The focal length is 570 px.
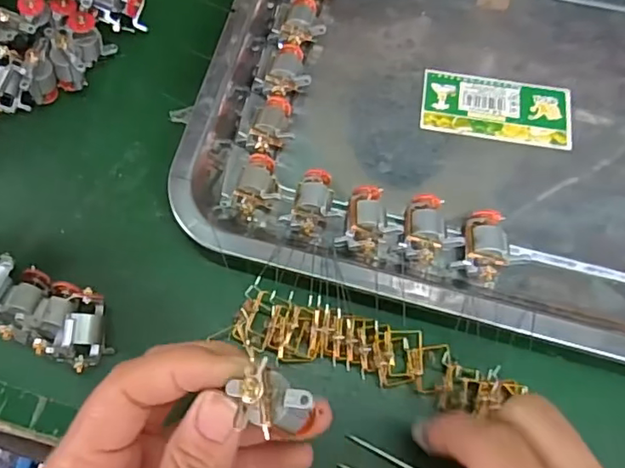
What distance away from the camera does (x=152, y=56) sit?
0.324m

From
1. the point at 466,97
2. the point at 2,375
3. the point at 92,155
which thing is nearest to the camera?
the point at 2,375

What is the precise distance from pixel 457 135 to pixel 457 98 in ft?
0.081

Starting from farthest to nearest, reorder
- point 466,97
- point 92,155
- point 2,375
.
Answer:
point 466,97 → point 92,155 → point 2,375

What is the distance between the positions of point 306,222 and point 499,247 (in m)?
0.091

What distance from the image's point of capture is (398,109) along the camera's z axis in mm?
322

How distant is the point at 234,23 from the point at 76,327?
0.610 ft

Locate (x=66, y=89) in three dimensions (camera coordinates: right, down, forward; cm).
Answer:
(-13.9, -8.2, 30.5)

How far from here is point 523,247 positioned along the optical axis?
0.296 meters

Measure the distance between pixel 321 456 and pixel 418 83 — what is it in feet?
0.669

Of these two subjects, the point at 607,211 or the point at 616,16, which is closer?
the point at 607,211

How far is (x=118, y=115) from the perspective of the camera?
30.9 centimetres

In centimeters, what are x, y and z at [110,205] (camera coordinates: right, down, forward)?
(-10.7, -1.5, 28.9)

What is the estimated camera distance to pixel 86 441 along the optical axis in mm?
174

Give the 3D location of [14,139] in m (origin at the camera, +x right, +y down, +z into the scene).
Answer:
(-0.166, -0.053, 0.297)

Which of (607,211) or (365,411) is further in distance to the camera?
(607,211)

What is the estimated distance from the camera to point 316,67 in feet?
1.083

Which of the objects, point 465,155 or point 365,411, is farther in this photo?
point 465,155

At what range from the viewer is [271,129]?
0.294 metres

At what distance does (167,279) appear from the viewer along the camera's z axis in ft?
0.912

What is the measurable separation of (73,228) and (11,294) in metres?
0.049

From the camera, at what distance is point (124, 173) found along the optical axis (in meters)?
0.296

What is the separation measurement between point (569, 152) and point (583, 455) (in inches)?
6.83
